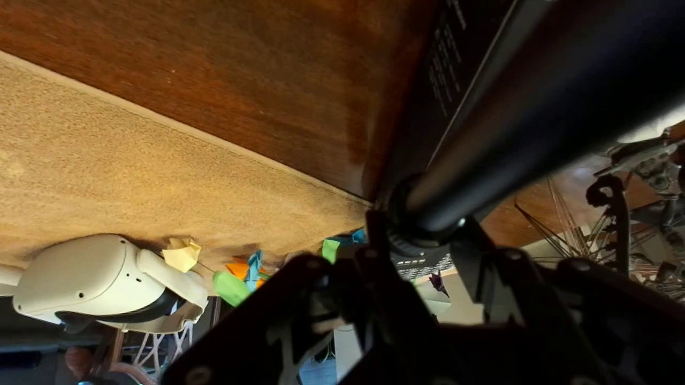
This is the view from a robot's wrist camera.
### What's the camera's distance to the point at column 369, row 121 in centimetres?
33.2

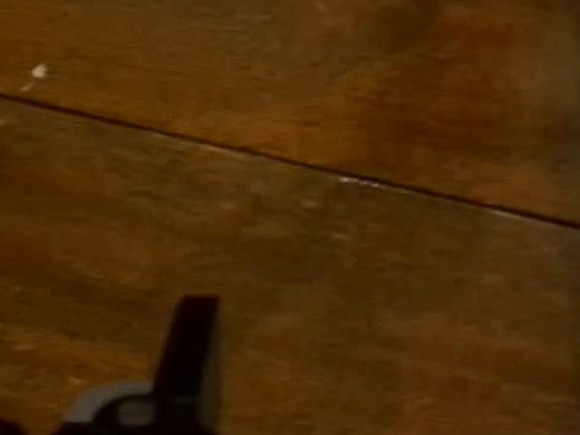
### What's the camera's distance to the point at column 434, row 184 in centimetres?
28.6

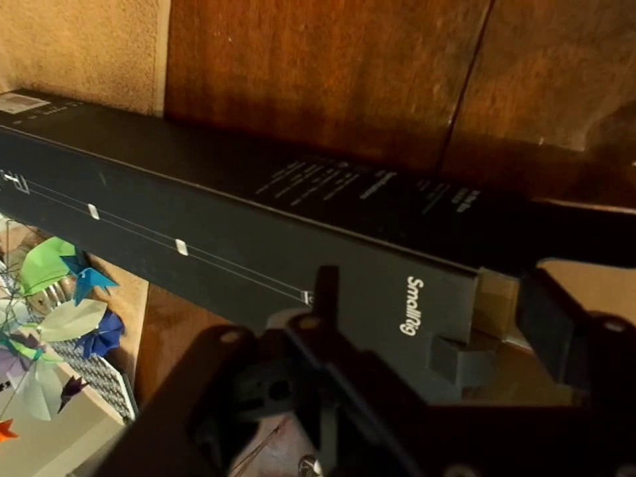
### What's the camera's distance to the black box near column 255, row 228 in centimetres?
22.8

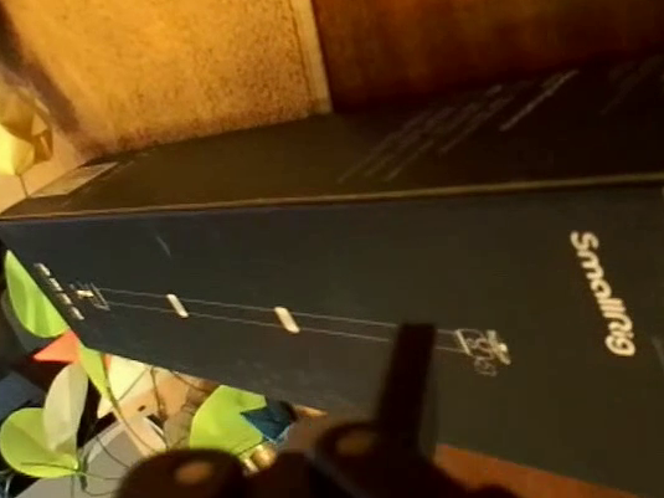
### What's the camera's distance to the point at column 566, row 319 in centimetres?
18.9

